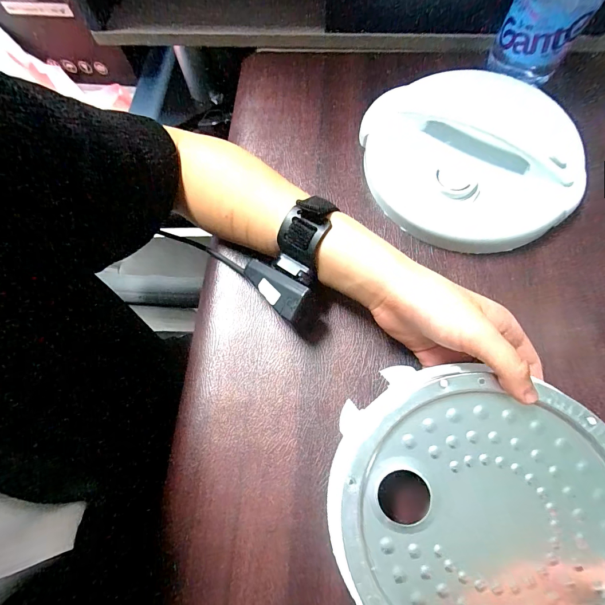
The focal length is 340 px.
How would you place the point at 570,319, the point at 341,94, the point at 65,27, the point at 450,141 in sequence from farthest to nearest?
the point at 65,27 > the point at 341,94 > the point at 450,141 > the point at 570,319

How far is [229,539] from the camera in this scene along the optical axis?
25.6 centimetres

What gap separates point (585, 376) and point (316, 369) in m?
0.232

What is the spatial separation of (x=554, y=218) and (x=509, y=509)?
0.814ft

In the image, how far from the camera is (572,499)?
0.211 m

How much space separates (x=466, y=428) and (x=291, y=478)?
0.451 feet

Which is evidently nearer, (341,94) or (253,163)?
(253,163)

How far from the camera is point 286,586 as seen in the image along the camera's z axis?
24.5cm

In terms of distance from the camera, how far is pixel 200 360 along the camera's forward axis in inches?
11.85

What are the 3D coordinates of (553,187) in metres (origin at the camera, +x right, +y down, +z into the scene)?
(0.230, -0.106, 0.309)

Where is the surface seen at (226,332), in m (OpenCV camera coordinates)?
(-0.070, 0.027, 0.307)

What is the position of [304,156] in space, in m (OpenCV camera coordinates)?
(0.002, -0.160, 0.369)

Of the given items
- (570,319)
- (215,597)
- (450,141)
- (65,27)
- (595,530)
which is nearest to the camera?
(595,530)

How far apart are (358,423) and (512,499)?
0.344ft

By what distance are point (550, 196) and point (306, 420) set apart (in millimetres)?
297

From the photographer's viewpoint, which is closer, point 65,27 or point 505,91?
point 505,91

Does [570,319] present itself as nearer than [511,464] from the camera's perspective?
No

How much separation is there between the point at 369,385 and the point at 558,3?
0.384 metres

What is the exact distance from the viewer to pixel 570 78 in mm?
415

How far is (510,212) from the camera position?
1.012ft

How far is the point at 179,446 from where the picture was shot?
0.919ft

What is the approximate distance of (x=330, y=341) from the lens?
0.303m

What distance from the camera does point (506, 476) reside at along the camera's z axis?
8.54 inches
